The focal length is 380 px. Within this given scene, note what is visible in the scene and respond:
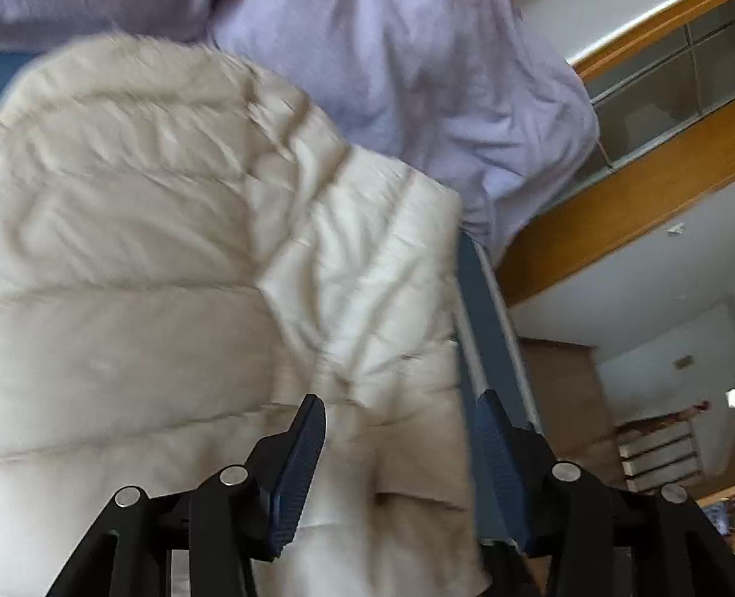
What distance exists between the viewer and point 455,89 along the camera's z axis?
0.382 m

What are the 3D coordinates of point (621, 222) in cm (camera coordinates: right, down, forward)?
(100.5, -31.5, 124.5)

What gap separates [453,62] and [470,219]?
0.271 m

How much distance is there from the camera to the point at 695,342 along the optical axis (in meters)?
2.746

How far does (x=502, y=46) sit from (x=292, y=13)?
0.250 m

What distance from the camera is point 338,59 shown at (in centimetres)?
31.4

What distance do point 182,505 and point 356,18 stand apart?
387mm

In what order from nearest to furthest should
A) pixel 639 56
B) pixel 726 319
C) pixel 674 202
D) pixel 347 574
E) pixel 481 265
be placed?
1. pixel 347 574
2. pixel 481 265
3. pixel 639 56
4. pixel 674 202
5. pixel 726 319

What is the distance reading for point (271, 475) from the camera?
76 mm

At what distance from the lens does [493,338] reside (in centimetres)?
51.1

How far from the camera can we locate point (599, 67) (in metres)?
0.499

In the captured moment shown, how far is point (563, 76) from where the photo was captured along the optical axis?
1.389ft

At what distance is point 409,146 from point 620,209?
1.282 meters

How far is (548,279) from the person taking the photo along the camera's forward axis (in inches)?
57.84

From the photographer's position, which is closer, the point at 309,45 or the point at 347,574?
the point at 347,574

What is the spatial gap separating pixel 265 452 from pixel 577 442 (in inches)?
120.70

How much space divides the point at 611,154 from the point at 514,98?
45.59 inches

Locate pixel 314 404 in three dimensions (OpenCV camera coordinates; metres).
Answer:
(-0.016, 0.031, 0.109)

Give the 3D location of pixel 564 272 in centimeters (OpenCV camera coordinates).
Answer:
(81.2, -11.3, 141.7)

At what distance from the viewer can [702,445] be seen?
8.249 feet

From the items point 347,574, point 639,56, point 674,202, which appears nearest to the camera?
point 347,574

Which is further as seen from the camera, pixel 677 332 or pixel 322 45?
pixel 677 332

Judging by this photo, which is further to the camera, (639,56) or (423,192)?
(639,56)
